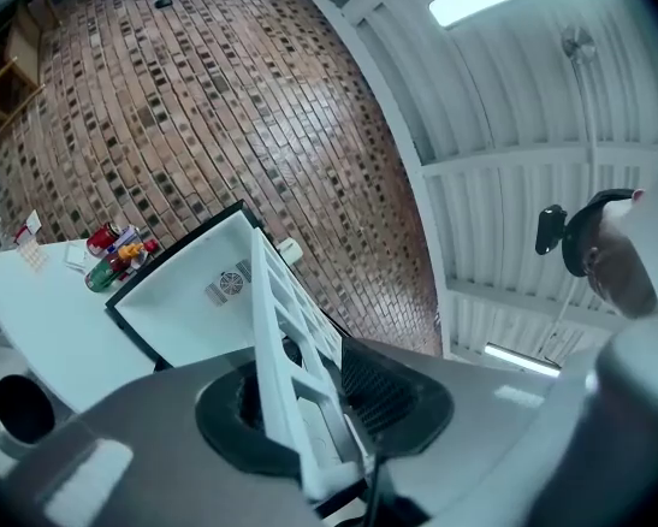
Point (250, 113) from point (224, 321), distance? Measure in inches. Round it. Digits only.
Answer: 36
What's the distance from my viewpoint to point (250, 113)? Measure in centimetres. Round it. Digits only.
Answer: 64
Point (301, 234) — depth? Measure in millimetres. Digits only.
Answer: 893
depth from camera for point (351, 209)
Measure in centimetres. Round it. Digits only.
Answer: 104
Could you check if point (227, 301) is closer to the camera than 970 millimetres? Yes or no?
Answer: Yes.
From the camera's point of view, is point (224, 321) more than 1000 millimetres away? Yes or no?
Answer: No.
